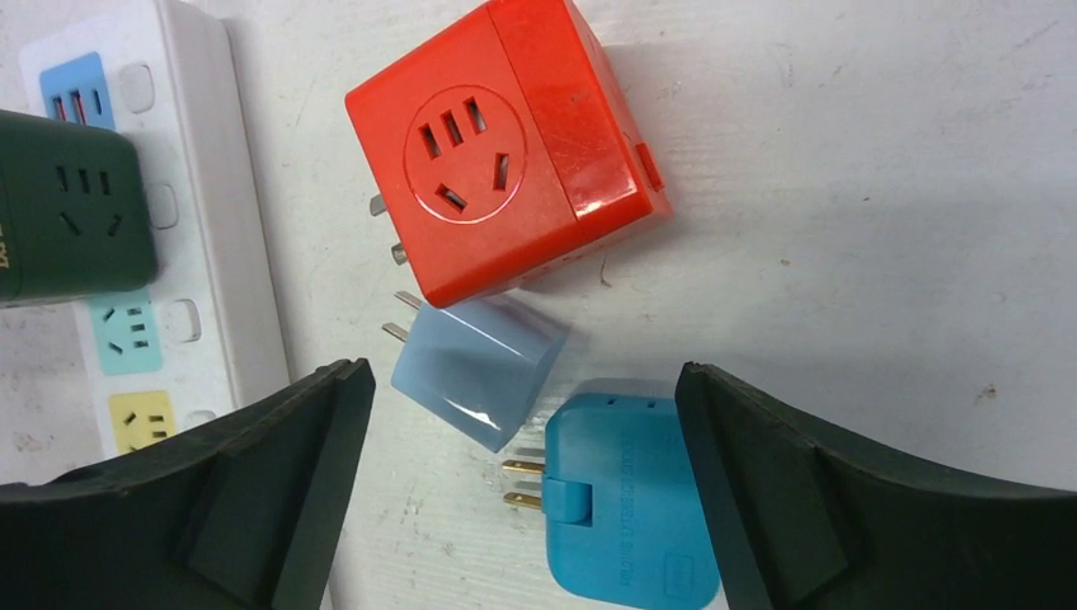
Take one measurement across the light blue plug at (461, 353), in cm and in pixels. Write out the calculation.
True size ≈ 4.4 cm
Edges: (412, 328), (537, 392)
Size in pixels = sqrt((537 - 412)^2 + (392 - 328)^2) = 140 px
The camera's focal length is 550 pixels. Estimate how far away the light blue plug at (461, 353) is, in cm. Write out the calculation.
Distance = focal length * true size / size in pixels = 550 * 4.4 / 140 = 17.3 cm
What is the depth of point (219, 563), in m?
0.08
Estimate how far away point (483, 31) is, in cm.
12.2
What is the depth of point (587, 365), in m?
0.18
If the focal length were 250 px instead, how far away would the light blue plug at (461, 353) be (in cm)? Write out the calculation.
Distance = focal length * true size / size in pixels = 250 * 4.4 / 140 = 7.9 cm
